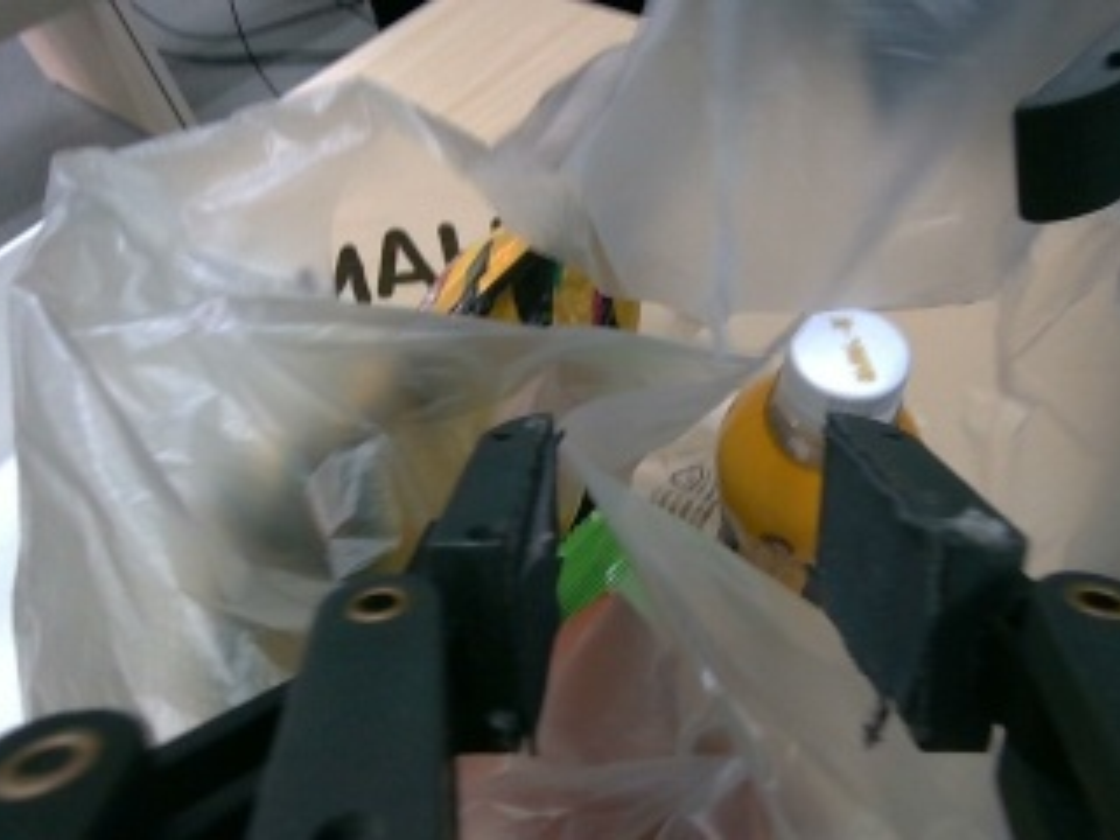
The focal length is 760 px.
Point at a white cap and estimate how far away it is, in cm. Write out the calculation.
Pixel: (845, 376)
Opposite edges: (782, 369), (908, 369)
Size in the image = 908 - 782 = 126 px
Physical size ≈ 3.0 cm
Distance from the camera = focal length × physical size / size in the image = 760 × 3.0 / 126 = 18.1 cm
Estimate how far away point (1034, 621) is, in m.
0.066
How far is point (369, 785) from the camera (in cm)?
4.9
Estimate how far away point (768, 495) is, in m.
0.210
